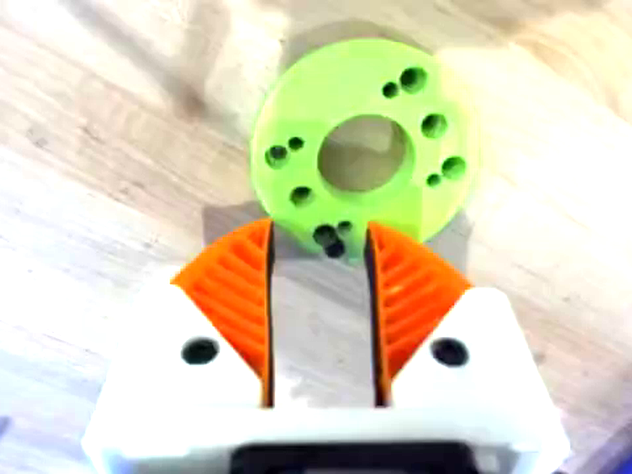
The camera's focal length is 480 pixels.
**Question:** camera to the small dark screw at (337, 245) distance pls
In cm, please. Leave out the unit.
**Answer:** 20.9

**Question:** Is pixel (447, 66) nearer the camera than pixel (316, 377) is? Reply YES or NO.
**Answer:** YES

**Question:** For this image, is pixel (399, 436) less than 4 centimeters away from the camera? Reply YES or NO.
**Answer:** NO

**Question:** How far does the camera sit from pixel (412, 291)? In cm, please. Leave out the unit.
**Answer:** 13.9

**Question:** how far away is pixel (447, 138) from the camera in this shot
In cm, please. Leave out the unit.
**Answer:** 18.8

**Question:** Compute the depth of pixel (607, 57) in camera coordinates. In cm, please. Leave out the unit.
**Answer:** 19.9

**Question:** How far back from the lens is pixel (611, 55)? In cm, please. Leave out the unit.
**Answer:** 19.9

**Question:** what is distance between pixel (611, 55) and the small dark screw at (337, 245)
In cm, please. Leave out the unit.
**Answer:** 13.8

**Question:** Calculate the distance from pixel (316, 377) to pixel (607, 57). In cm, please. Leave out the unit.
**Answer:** 20.0

